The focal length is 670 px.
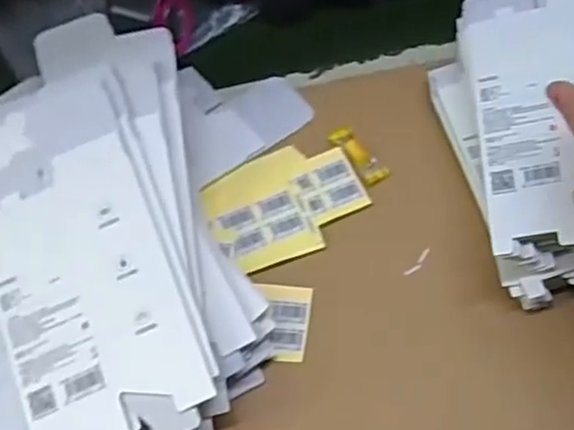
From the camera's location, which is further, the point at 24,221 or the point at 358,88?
the point at 358,88

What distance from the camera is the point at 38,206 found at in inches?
20.84

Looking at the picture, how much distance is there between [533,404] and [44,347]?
36.2 cm

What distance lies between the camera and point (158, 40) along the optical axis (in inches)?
23.31

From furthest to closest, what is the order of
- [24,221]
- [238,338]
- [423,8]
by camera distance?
[423,8] → [24,221] → [238,338]

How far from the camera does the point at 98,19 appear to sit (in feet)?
2.03

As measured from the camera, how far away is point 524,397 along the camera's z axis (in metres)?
0.51

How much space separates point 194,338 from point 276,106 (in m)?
0.25

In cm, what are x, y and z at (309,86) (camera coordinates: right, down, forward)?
(2.4, -11.3, 63.5)

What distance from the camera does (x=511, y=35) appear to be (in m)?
0.54

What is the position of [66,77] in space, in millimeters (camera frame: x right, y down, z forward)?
(-165, -102, 588)

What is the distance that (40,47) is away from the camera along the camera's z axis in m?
0.62

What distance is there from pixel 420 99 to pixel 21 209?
1.078ft

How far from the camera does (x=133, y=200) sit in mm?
513

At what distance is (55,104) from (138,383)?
0.24 m

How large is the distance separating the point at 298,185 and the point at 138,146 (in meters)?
0.12

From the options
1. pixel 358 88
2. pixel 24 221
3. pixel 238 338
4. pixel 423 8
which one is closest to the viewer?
pixel 238 338

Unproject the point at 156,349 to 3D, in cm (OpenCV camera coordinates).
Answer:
(-8.4, 9.0, 46.0)

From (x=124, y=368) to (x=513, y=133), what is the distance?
32.0 centimetres

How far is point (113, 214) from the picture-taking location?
0.51 metres

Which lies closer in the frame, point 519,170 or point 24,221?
point 519,170

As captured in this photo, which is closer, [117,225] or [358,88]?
[117,225]

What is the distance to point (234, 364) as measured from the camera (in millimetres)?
473
